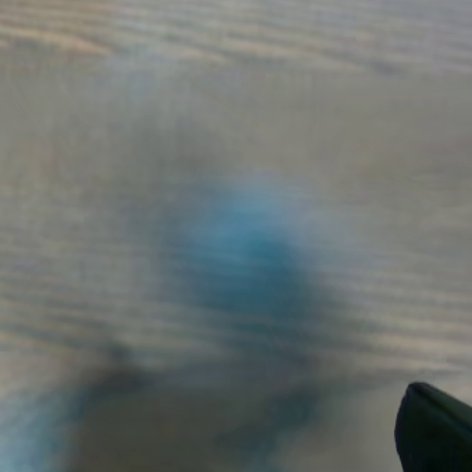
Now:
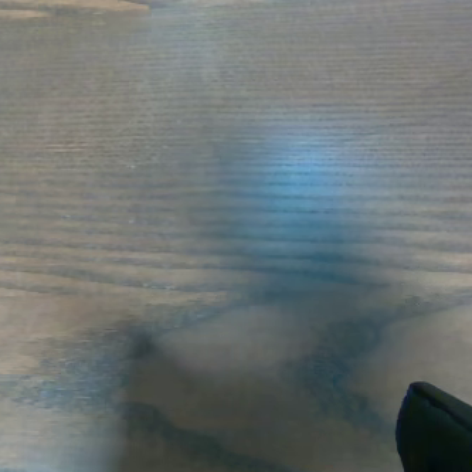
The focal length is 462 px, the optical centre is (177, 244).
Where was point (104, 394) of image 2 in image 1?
[32, 461]
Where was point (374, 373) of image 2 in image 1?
[302, 450]
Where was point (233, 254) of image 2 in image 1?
[175, 319]
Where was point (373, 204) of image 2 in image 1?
[313, 279]
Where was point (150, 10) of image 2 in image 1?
[114, 55]
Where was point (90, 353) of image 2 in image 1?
[20, 416]
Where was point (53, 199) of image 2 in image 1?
out of view
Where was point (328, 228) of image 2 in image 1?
[269, 300]
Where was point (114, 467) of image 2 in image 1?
out of view
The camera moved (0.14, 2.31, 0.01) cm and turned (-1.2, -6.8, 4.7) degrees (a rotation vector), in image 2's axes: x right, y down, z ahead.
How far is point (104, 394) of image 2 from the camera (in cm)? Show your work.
Same point in image 1: (32, 461)
Lens distortion: small
Corrected for the turn = (32, 461) rotated by (1.2, 6.8, -4.7) degrees = (108, 452)
Parallax in y = 452 - 394 = 58 px
Pixels from centre = 452 - 244 = 208 px
Depth = (focal length * move down - pixels from centre * move ahead) / parallax = (462 * 2.31 - 208 * 0.01) / 58 = (1067.22 - 2.08) / 58 = 1065.14 / 58 = 18.4 cm
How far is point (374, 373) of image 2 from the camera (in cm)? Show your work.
Same point in image 1: (302, 450)
Lens distortion: small
Corrected for the turn = (302, 450) rotated by (1.2, 6.8, -4.7) degrees = (379, 433)
Parallax in y = 433 - 373 = 60 px
Pixels from centre = 433 - 244 = 189 px
Depth = (focal length * move down - pixels from centre * move ahead) / parallax = (462 * 2.31 - 189 * 0.01) / 60 = (1067.22 - 1.89) / 60 = 1065.33 / 60 = 17.8 cm
